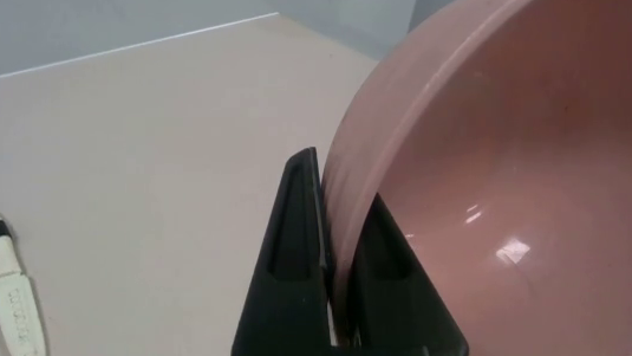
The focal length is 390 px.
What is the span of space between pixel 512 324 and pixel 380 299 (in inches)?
4.14

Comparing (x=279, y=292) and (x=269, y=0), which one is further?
(x=269, y=0)

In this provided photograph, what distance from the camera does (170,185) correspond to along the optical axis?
45.4 cm

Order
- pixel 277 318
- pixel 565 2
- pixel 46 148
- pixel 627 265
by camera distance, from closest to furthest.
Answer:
pixel 277 318 < pixel 565 2 < pixel 627 265 < pixel 46 148

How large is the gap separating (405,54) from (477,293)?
10.5 cm

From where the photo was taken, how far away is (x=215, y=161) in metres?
0.504

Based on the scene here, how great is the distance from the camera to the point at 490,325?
5.89 inches

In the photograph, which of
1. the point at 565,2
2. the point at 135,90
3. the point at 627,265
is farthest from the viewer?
the point at 135,90

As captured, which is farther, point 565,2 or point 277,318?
point 565,2

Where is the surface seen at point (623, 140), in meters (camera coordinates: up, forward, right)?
(0.013, 0.144, 0.109)

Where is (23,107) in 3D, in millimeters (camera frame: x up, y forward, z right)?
(103, 537, -424)

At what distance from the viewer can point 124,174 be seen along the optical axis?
1.499 ft

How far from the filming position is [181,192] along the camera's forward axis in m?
0.447

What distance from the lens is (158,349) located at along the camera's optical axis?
301 mm

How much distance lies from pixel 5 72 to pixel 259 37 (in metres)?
0.464

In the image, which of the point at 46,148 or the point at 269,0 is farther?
the point at 269,0

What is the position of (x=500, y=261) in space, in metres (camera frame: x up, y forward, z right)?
(-0.034, 0.159, 0.073)

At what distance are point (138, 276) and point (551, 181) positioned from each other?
334 millimetres

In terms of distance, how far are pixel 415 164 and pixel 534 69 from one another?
0.050 m

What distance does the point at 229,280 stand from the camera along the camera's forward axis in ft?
1.185

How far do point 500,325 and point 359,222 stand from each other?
0.104 metres

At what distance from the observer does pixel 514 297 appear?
0.155 metres

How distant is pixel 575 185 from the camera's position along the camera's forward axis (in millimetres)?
155
